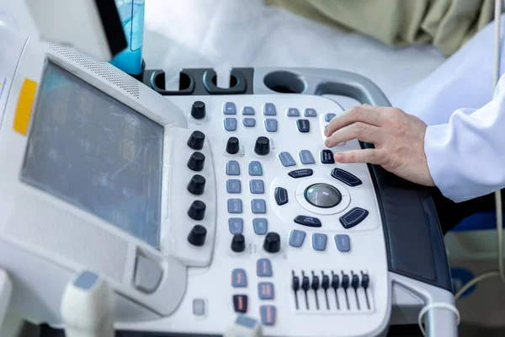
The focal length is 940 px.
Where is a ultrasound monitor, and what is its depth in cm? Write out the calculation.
Pixel: (95, 154)
Edge pixels: (39, 87), (159, 243)
Apparent size = sqrt((159 - 39)^2 + (243 - 87)^2) = 197 px
True size ≈ 24.8 cm
Depth = focal length * true size / apparent size = 940 * 24.8 / 197 = 118.3 cm
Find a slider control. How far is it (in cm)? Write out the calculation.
Pixel: (305, 287)
Edge pixels: (302, 271), (308, 309)
Apparent size = sqrt((308 - 302)^2 + (309 - 271)^2) = 38 px
True size ≈ 4.7 cm
Depth = focal length * true size / apparent size = 940 * 4.7 / 38 = 116.3 cm
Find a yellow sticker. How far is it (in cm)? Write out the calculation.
Pixel: (24, 106)
Edge pixels: (19, 132), (30, 79)
Apparent size = sqrt((30 - 19)^2 + (132 - 79)^2) = 54 px
True size ≈ 6.5 cm
Depth = focal length * true size / apparent size = 940 * 6.5 / 54 = 113.1 cm
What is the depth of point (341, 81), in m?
1.520
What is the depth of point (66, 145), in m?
1.151
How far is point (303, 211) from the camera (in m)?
1.246
